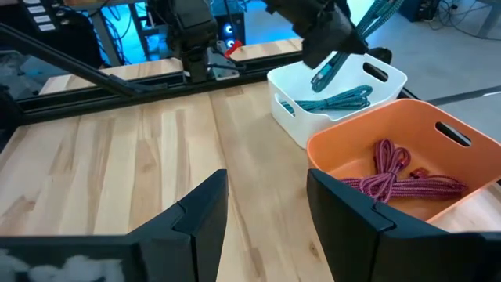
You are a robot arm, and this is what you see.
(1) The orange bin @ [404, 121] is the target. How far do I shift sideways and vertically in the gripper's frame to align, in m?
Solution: Move 0.215 m right and 0.049 m down.
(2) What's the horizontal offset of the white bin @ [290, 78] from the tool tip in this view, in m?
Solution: Roughly 0.060 m right.
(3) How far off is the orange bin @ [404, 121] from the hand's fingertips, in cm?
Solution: I'd put it at 34.0 cm.
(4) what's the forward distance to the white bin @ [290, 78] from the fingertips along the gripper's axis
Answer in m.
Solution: About 0.364 m.
